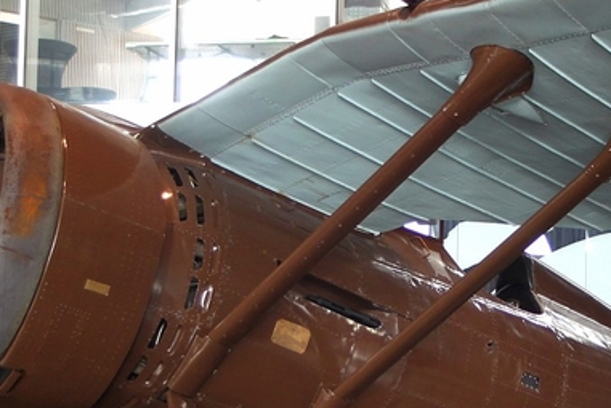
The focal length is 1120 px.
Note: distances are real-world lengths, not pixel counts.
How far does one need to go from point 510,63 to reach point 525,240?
651mm

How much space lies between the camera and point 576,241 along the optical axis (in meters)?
10.2

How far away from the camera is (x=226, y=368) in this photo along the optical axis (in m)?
4.02

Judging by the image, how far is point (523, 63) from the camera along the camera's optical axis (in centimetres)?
391

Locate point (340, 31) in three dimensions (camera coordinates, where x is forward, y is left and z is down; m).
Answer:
(4.06, -0.13, -0.61)

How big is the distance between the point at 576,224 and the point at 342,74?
1926mm

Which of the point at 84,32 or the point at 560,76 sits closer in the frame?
the point at 560,76

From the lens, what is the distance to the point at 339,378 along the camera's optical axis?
4.26 meters

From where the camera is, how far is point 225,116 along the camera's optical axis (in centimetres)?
457

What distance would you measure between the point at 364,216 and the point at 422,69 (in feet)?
2.03

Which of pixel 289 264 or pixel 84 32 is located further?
pixel 84 32

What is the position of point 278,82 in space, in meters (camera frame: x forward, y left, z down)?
(4.42, 0.10, -0.46)

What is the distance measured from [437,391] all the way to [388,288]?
464 mm

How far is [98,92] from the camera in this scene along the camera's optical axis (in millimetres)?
11402

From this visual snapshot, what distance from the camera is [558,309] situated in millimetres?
5306

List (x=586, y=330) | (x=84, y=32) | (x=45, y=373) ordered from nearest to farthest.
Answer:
(x=45, y=373) → (x=586, y=330) → (x=84, y=32)

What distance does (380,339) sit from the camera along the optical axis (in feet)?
14.4

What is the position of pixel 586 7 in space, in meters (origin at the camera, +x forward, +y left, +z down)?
(3.57, -0.90, -0.63)

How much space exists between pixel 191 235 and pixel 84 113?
22.2 inches

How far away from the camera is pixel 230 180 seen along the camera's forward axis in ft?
14.3

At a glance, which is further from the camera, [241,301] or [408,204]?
[408,204]

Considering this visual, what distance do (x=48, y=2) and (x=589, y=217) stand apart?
7635 millimetres

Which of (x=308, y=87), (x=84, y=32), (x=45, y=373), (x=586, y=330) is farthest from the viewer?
(x=84, y=32)
